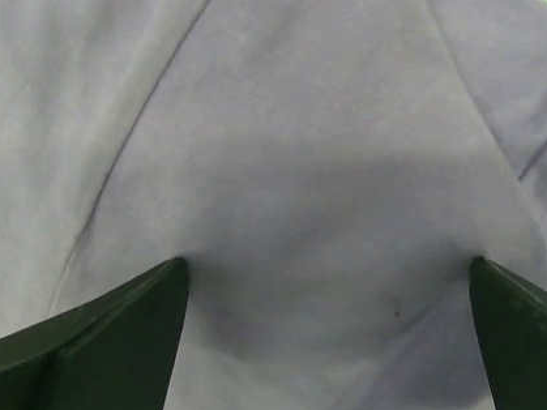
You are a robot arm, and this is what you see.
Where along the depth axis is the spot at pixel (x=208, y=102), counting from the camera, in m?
About 0.147 m

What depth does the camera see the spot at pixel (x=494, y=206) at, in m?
About 0.138 m

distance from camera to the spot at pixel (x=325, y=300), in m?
About 0.150 m

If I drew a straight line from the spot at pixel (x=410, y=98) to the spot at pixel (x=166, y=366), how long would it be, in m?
About 0.094 m

